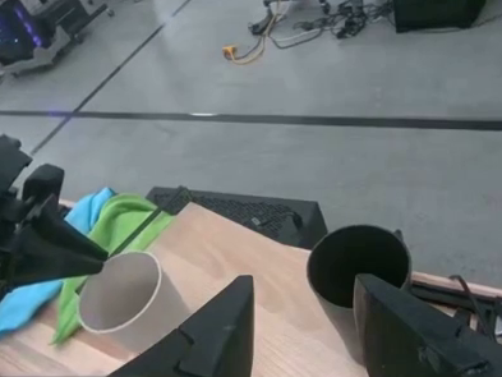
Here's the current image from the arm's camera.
To reach the white cup at 148,316 starting at the black cup at 360,248, which would be the wrong way to move in the image, right or left? -> right
Which side of the black cup at 360,248 is the white cup at 148,316 not on, left or right? -> right
